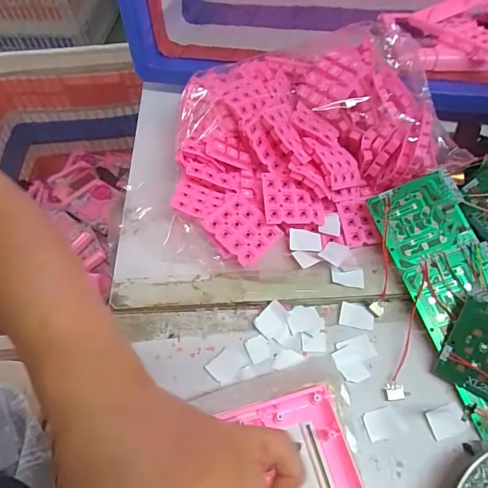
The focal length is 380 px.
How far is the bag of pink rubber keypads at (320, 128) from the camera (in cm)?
38.0
